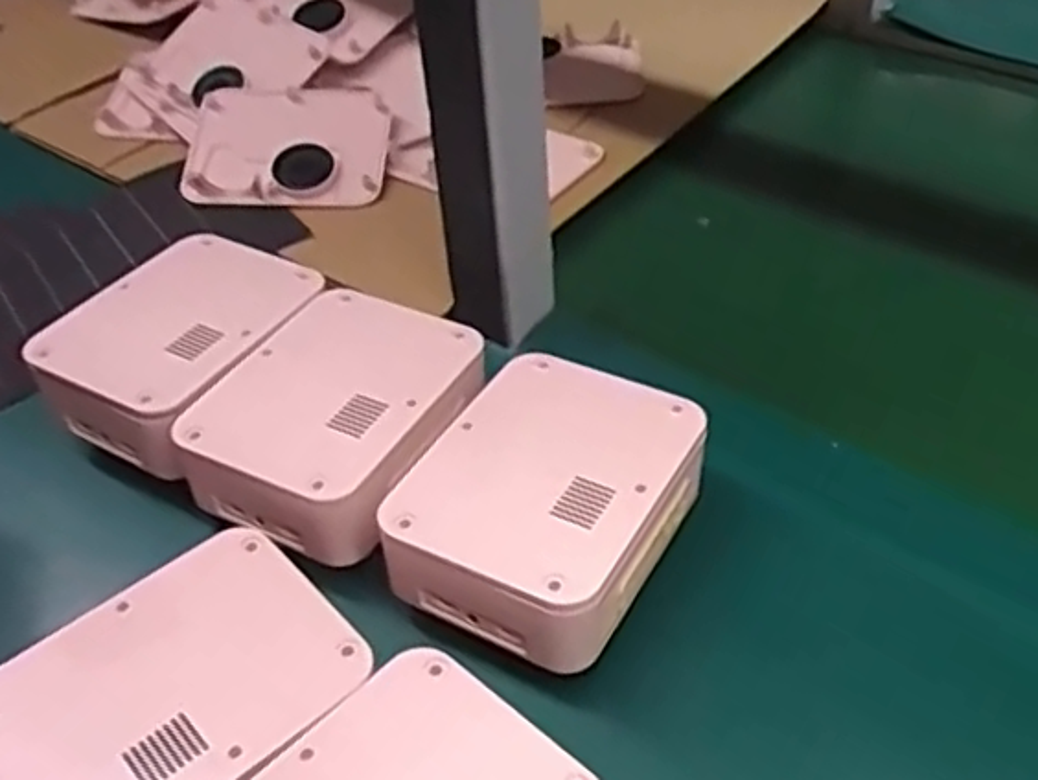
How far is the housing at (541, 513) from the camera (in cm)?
43.8
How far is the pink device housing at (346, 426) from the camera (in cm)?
48.0
